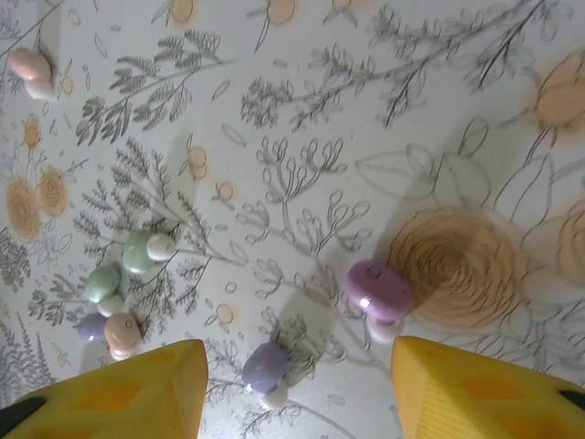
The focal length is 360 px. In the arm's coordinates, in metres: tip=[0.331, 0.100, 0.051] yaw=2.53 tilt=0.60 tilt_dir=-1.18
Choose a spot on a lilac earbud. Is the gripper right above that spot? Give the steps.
Lilac earbud: at (377, 288)
Spot straight below the gripper: (353, 305)
Gap right in the picture ≈ 0.012 m
Gap up in the picture ≈ 0.011 m
Picture right, in the arm's axes = (cos(yaw), sin(yaw)) = (cos(2.53), sin(2.53)) = (-0.819, 0.574)
Picture up, in the arm's axes = (-sin(yaw), cos(yaw)) = (-0.574, -0.819)
Move = gap right × picture right + gap up × picture up = 0.012 × (-0.819, 0.574) + 0.011 × (-0.574, -0.819) = (-0.016, -0.002) m
New position = tip + move = (0.331, 0.100) + (-0.016, -0.002) = (0.315, 0.098) m
Length of the move = √((-0.016)² + (-0.002)²) = 0.016 m
Lined up (within 0.02 m)? 0.016 < 0.02, so yes
